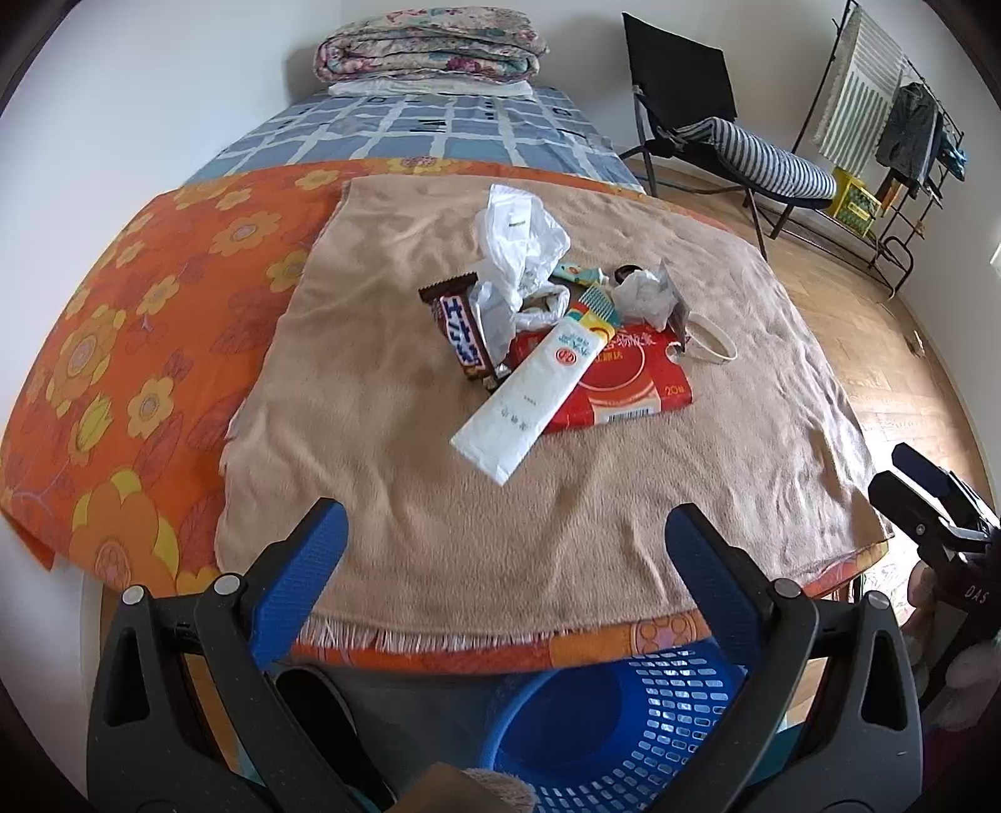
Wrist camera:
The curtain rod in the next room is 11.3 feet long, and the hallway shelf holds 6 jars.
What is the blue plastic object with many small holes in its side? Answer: a basket
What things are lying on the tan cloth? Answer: a brown wrapper, white crumpled plastic, a long white packet, a red package, a small teal tube and a pale ring
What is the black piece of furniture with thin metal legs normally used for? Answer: It is normally used for sitting on.
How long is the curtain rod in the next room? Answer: The curtain rod in the next room is 11.3 feet long.
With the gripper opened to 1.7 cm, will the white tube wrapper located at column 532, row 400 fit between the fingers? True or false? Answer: false
